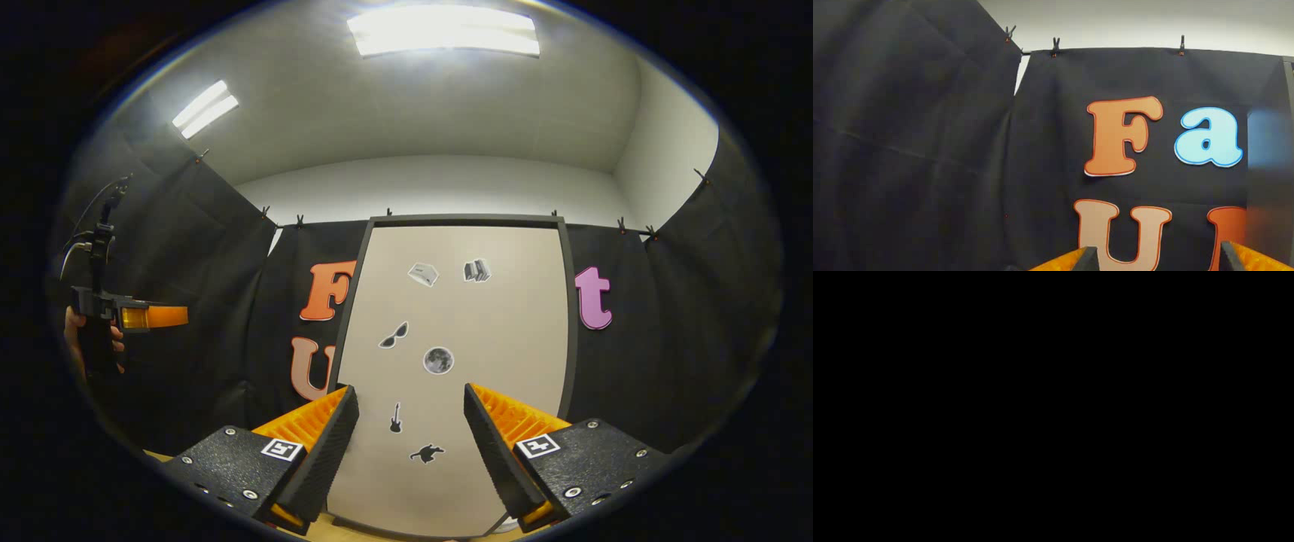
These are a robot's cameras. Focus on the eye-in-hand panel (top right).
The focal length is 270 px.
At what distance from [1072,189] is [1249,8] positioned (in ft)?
6.925

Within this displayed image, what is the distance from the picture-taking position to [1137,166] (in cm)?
83.3

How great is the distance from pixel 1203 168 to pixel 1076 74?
2.167 feet

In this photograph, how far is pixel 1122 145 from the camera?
881mm

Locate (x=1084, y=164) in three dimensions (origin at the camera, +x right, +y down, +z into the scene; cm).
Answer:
(10.9, 11.8, 92.1)

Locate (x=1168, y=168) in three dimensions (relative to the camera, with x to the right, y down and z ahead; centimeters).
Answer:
(36.8, 12.4, 77.9)

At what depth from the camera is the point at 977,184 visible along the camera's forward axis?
87.8cm

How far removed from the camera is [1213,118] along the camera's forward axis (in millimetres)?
761

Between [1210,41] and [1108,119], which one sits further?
[1210,41]

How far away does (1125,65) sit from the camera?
39.93 inches

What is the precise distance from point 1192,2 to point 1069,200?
2018mm

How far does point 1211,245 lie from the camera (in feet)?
2.103

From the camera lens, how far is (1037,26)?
2.178 meters

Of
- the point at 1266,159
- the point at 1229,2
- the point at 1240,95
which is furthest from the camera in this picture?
the point at 1229,2

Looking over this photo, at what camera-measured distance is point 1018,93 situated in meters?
1.095

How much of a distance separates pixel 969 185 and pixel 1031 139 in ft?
1.024

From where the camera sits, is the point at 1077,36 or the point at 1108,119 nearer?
the point at 1108,119

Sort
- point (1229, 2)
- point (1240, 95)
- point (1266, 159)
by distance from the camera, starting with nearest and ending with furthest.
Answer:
point (1266, 159) → point (1240, 95) → point (1229, 2)

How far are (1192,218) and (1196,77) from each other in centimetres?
60.2

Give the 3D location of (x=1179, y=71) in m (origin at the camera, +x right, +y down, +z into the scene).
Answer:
(0.477, -0.294, 0.908)

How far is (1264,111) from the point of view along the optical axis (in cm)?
46.5

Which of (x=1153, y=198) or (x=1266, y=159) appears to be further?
(x=1153, y=198)

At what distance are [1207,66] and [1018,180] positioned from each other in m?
0.882
